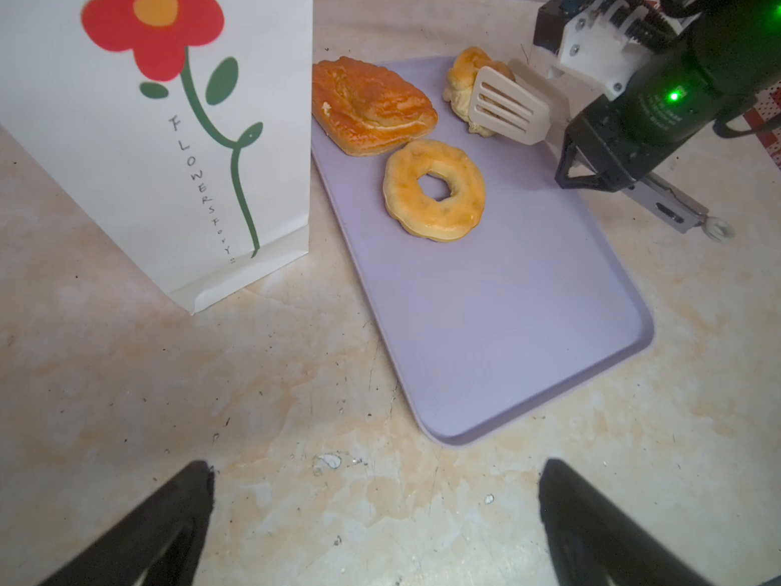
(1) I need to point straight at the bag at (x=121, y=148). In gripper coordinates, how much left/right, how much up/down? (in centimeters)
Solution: 10 to the left and 7 up
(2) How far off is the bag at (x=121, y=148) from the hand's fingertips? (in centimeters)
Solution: 14
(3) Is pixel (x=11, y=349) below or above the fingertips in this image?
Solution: above
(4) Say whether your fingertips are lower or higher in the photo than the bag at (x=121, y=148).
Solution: lower
